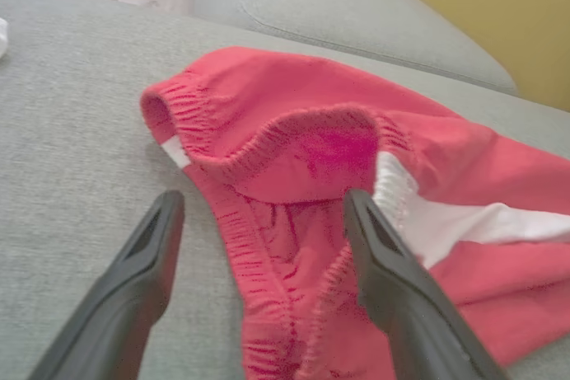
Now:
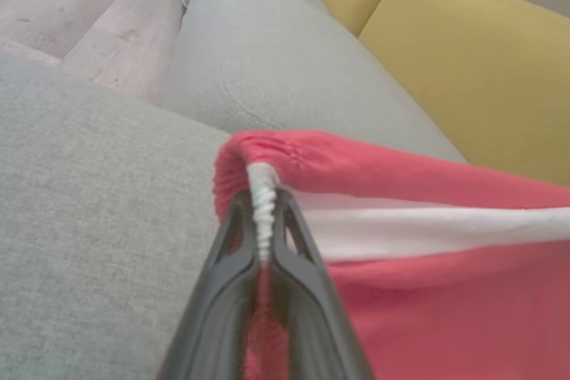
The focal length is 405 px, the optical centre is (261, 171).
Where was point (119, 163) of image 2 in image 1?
[174, 34]
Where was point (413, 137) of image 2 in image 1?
[422, 28]
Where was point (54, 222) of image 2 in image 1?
[144, 57]
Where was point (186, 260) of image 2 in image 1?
hidden
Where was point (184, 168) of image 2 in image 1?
[220, 37]
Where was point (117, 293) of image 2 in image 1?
hidden
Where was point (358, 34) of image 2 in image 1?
out of view
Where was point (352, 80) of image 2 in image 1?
out of view
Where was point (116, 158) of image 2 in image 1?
[172, 32]
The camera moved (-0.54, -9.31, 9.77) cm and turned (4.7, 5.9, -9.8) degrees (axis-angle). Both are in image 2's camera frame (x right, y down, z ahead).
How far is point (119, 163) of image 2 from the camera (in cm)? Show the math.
Same point in image 1: (174, 34)
Lens distortion: small
Without the rotation = (174, 34) rotated by (-4.7, -5.9, 9.8) degrees = (154, 51)
Disparity in y = 51 − 163 = -112 px
Pixels from centre = 51 − 171 = -120 px
Depth = (focal length × move down − pixels from centre × move ahead) / disparity = (405 × (-9.31) − (-120) × 9.77) / (-112) = (-3770.55 − (-1172.4)) / (-112) = -2598.15 / (-112) = 23.2 cm
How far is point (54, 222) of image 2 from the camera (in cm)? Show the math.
Same point in image 1: (144, 57)
Lens distortion: small
Without the rotation = (144, 57) rotated by (-4.7, -5.9, 9.8) degrees = (119, 67)
Disparity in y = 67 − 222 = -155 px
Pixels from centre = 67 − 171 = -104 px
Depth = (focal length × move down − pixels from centre × move ahead) / disparity = (405 × (-9.31) − (-104) × 9.77) / (-155) = (-3770.55 − (-1016.08)) / (-155) = -2754.47 / (-155) = 17.8 cm
